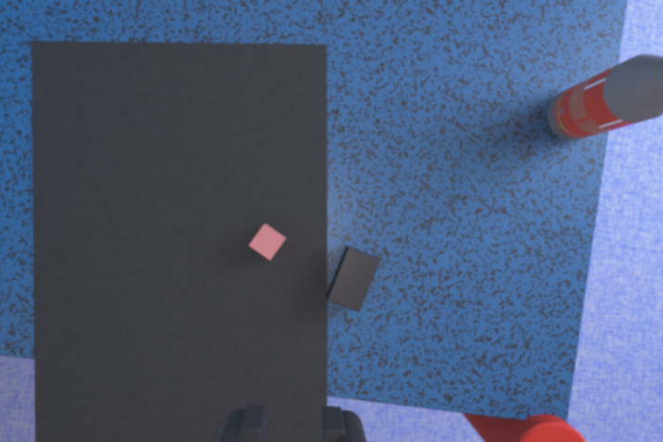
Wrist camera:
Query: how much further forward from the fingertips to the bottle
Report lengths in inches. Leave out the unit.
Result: 8.4
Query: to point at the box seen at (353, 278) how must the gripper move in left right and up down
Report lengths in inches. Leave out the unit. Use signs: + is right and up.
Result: +2.1, +0.4
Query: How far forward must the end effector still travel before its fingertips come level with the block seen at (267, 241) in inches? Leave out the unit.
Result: 11.5
